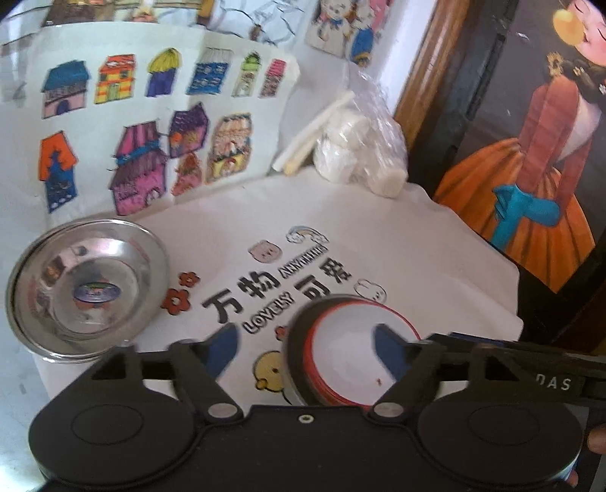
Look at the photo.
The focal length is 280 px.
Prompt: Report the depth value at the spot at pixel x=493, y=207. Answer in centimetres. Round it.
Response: 76 centimetres

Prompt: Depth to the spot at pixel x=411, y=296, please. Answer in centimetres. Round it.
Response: 35 centimetres

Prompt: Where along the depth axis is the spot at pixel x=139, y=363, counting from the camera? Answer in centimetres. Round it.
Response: 8 centimetres

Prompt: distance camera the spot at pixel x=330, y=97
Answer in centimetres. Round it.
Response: 49 centimetres

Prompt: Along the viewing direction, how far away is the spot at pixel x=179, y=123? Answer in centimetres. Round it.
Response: 28 centimetres

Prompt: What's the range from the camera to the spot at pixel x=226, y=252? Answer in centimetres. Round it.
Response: 31 centimetres

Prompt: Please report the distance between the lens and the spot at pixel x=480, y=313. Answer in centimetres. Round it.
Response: 37 centimetres

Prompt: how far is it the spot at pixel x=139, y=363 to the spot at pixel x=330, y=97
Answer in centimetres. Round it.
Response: 55 centimetres

